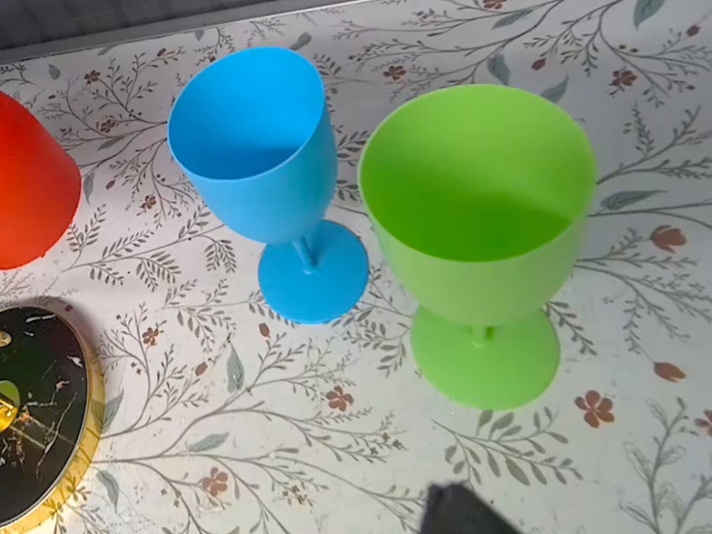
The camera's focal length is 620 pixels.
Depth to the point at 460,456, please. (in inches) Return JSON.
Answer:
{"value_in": 15.7}
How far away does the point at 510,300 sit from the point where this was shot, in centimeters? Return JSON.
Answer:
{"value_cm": 29.2}
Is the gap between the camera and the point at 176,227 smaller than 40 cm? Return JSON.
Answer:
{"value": false}
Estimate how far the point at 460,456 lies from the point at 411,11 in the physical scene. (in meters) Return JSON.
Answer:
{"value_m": 0.332}
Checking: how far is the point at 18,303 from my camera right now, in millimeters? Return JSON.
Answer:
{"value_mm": 476}
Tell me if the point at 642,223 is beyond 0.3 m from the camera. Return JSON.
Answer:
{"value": true}
